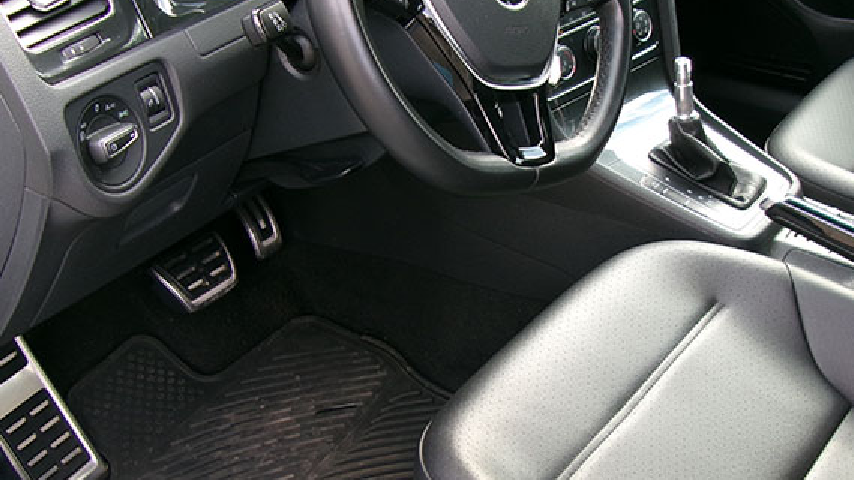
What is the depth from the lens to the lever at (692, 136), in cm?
132.8
